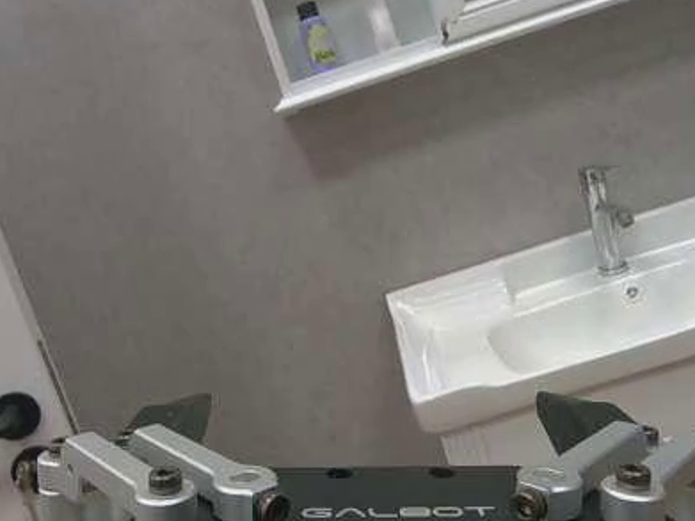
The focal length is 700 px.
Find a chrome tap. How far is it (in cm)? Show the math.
Pixel: (610, 219)
Edge pixels: (599, 166), (622, 270)
Apparent size = √((622 - 599)² + (270 - 166)²) = 107 px
Physical size ≈ 14.1 cm
Distance = focal length · physical size / apparent size = 700 · 14.1 / 107 = 92.2 cm
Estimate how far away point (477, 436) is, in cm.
76.0
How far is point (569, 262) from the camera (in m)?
0.927
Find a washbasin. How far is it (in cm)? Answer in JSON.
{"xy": [503, 329], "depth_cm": 85.3}
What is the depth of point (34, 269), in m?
0.902
